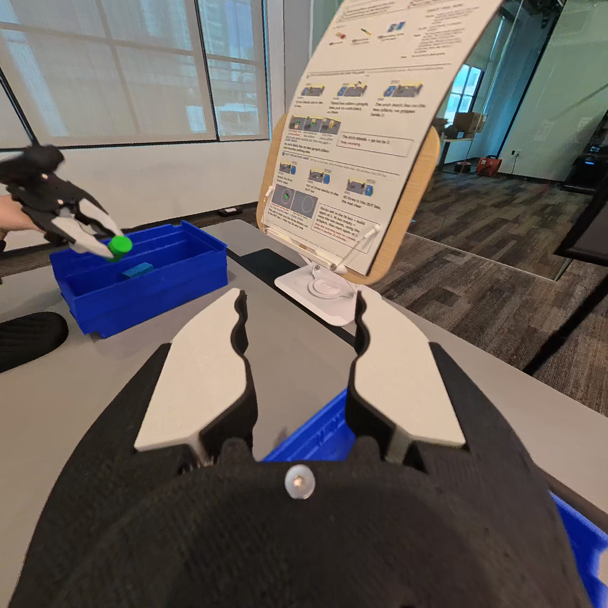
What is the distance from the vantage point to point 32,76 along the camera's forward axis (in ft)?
6.176

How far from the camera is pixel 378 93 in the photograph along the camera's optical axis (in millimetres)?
371

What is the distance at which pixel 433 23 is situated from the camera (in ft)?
1.129

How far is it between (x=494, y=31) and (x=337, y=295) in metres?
7.496

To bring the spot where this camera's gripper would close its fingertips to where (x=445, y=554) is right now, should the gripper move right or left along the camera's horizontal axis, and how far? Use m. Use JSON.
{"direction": "right", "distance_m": 0.024}

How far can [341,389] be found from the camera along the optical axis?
0.400 metres

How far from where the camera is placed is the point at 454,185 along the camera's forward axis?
4832 mm

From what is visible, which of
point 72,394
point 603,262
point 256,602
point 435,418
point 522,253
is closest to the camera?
point 256,602

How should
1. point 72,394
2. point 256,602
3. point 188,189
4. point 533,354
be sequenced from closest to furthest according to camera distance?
point 256,602 < point 72,394 < point 533,354 < point 188,189

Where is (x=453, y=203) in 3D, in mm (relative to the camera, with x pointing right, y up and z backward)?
(2259, 1521, -3859)

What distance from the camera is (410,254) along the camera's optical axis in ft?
7.954

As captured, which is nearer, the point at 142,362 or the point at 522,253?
the point at 142,362

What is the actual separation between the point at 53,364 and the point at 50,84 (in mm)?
2795

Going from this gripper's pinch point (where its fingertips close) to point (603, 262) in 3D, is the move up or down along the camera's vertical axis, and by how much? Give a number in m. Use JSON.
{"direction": "up", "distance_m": 0.083}

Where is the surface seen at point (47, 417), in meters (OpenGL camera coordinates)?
(-0.355, -0.156, -0.352)

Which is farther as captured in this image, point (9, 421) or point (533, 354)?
point (533, 354)

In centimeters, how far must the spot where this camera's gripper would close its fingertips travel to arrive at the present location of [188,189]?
324.2

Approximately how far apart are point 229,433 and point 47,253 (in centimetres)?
314.0

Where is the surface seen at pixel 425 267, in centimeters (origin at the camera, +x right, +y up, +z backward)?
(106.2, 31.9, -222.6)

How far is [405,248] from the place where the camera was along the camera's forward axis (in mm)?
2519

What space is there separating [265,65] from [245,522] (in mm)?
3936

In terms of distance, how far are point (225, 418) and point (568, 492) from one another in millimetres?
446

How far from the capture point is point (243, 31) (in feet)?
8.504

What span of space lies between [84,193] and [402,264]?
221.6 cm

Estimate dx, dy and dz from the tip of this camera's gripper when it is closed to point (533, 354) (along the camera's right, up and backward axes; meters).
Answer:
(1.297, -0.290, -1.293)

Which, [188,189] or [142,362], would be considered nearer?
[142,362]

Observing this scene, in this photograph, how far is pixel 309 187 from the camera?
0.462m
